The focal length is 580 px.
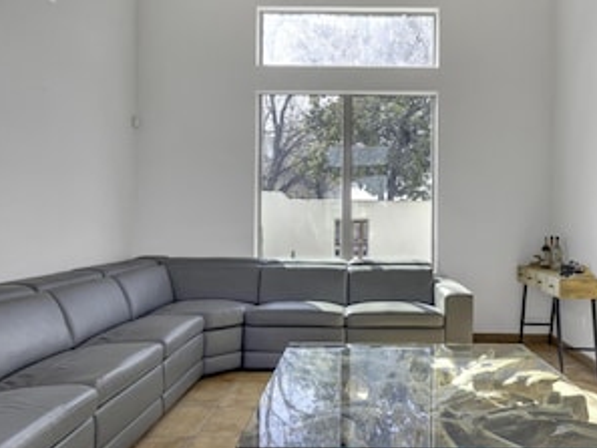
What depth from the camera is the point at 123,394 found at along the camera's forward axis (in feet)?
9.07

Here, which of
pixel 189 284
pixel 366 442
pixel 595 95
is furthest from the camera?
pixel 189 284

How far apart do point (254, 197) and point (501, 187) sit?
2.25 m

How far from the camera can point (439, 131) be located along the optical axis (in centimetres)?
516

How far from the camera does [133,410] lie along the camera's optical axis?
9.47 feet

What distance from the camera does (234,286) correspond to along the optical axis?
4914 millimetres

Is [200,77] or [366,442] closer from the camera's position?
[366,442]

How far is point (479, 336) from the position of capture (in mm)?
5048

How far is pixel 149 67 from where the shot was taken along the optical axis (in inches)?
214

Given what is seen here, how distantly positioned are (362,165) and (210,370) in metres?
2.28

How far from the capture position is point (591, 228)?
419 cm

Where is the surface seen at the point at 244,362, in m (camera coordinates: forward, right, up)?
(4.37, -0.38, -1.02)

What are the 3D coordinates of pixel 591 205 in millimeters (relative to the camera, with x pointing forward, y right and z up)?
(4193, 2239, 138)

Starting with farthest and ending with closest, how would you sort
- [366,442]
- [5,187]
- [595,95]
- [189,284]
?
[189,284], [595,95], [5,187], [366,442]

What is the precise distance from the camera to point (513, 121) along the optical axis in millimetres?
5093

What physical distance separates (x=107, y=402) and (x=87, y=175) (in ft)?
7.63

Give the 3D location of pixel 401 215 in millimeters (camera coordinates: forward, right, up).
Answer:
(5298, 964, 76)

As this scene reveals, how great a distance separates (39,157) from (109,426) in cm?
195

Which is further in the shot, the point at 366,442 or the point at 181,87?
the point at 181,87

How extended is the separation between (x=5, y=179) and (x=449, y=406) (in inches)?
108

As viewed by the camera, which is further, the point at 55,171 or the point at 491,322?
the point at 491,322

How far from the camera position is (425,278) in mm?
4742

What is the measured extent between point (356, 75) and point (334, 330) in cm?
235
